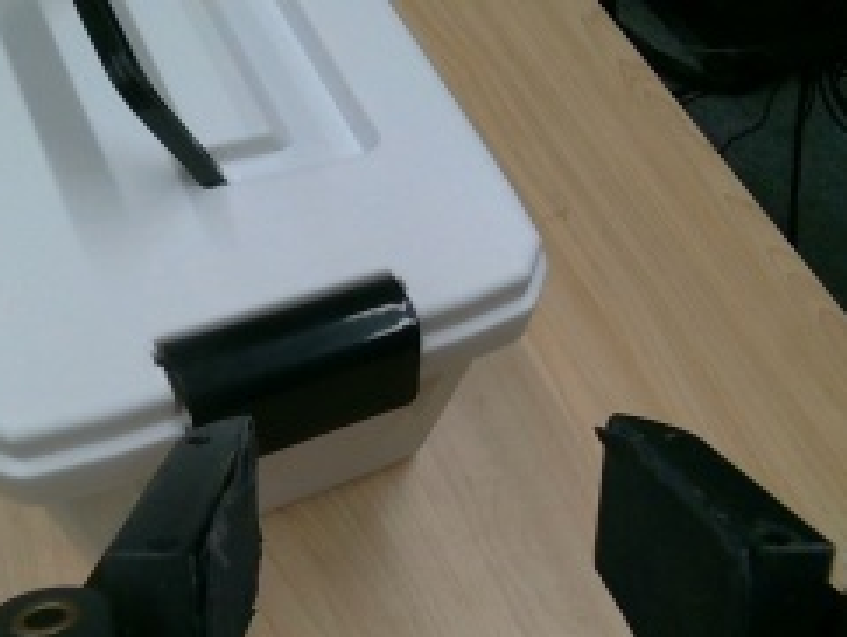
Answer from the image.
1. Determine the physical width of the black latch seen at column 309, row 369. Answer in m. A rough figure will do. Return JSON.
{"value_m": 0.04}
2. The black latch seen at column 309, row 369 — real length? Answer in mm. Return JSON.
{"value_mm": 64}
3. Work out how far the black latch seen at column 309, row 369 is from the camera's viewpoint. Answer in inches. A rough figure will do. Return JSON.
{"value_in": 8}
